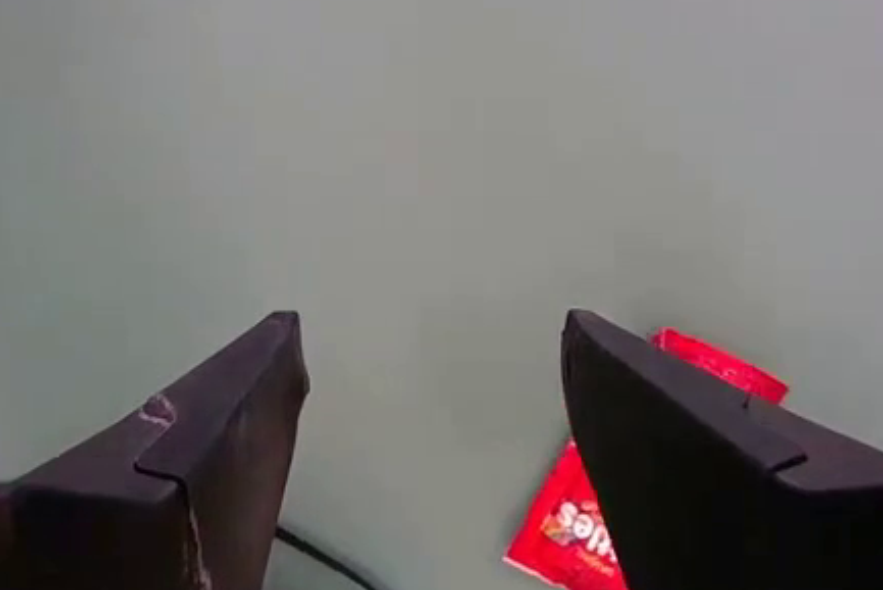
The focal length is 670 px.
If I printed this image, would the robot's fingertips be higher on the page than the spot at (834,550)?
Yes.
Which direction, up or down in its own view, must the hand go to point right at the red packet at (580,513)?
In the camera picture, the jaws need to travel toward the red packet at (580,513) by going down.
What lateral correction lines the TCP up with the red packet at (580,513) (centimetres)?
The left/right gap between the gripper fingers and the red packet at (580,513) measures 8.7 cm to the right.
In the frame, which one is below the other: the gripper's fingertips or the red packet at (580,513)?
In the frame, the red packet at (580,513) is below the gripper's fingertips.
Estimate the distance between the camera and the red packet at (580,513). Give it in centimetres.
The distance from the camera to the red packet at (580,513) comes out to 32.9 cm.
